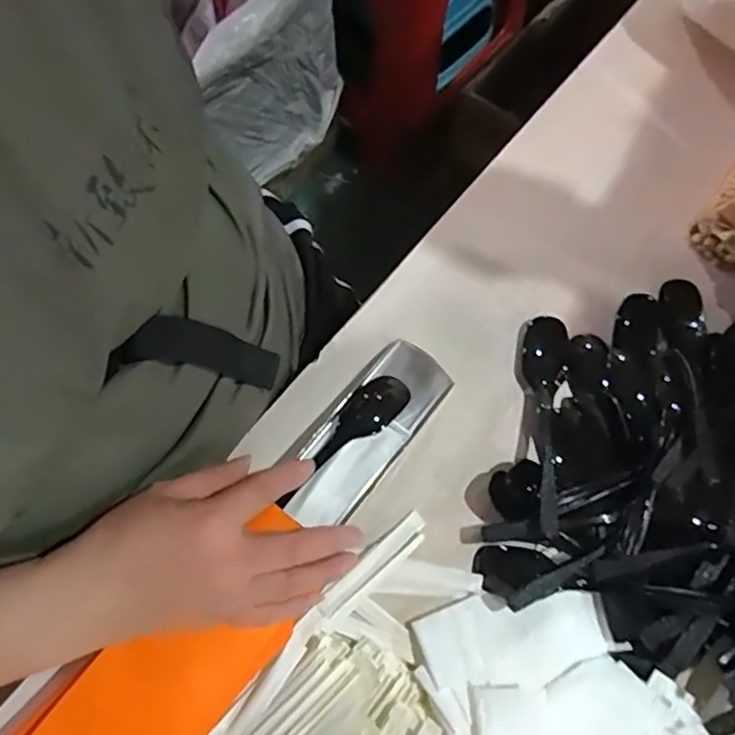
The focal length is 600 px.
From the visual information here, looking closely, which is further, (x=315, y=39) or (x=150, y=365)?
(x=315, y=39)

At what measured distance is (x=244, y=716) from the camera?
0.38 m

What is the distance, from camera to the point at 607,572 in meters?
0.40

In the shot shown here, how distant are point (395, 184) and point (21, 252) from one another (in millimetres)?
911

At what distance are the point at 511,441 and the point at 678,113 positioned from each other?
11.64 inches

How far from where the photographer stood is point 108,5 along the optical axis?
0.677 feet

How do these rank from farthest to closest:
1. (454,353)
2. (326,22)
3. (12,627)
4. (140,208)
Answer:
(326,22), (454,353), (12,627), (140,208)

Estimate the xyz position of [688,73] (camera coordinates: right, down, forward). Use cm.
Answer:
(25.8, -23.7, 48.3)

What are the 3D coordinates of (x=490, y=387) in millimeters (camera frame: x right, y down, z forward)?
(91, 15, 443)

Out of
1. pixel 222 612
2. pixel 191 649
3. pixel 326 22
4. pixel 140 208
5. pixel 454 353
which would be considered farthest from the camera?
pixel 326 22

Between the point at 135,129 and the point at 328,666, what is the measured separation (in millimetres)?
321

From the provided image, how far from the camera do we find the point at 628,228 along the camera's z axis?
1.490 ft

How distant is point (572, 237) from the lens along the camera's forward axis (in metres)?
0.45

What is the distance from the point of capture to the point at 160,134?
9.60 inches

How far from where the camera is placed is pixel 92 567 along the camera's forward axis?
310 mm

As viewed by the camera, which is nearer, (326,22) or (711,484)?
(711,484)

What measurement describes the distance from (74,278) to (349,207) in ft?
3.06

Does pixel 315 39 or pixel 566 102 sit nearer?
pixel 566 102

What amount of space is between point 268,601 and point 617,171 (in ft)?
1.32

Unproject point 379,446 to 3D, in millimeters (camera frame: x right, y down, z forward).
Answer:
(8, 54, 413)

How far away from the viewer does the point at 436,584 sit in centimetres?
41.3

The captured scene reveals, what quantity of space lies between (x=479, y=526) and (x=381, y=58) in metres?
0.77

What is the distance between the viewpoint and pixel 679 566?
396 millimetres
